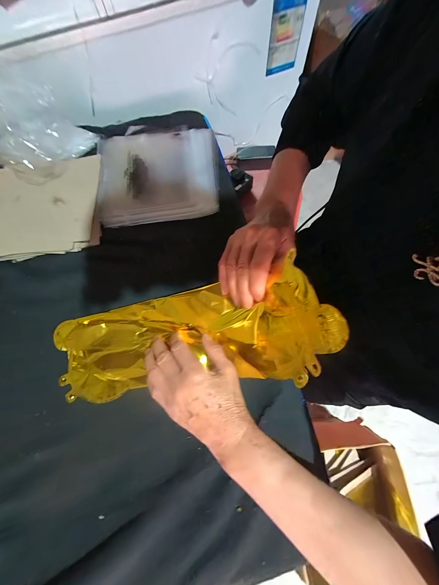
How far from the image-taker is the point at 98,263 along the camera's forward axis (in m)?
0.382

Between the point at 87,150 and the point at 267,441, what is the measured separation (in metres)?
0.603

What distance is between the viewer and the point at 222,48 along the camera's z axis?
55.8 cm

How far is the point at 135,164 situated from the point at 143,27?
1.125 feet

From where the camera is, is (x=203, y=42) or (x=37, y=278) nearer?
(x=37, y=278)

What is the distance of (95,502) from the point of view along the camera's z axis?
25.9 cm

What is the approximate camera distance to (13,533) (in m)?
0.250

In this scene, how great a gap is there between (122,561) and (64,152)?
0.634 meters

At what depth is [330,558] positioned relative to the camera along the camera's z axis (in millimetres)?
174

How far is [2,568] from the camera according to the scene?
240 mm

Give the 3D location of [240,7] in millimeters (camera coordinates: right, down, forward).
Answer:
(50, -668, 492)

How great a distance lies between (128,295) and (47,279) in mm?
136

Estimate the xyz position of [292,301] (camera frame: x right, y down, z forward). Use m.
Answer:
(0.074, 0.009, 0.214)

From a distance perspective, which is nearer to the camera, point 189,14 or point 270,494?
point 270,494

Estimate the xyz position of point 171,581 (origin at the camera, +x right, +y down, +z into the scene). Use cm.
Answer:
(-5.2, 31.7, 23.0)

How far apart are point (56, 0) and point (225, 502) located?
90.6 centimetres

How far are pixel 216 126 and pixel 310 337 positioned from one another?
78.9 cm

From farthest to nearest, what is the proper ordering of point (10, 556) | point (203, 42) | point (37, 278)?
point (203, 42), point (37, 278), point (10, 556)

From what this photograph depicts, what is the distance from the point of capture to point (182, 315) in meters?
0.325

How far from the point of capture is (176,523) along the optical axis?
0.252 m

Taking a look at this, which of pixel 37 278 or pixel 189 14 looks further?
pixel 189 14

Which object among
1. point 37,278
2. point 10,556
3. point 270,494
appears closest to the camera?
point 270,494

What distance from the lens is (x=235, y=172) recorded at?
0.665 metres
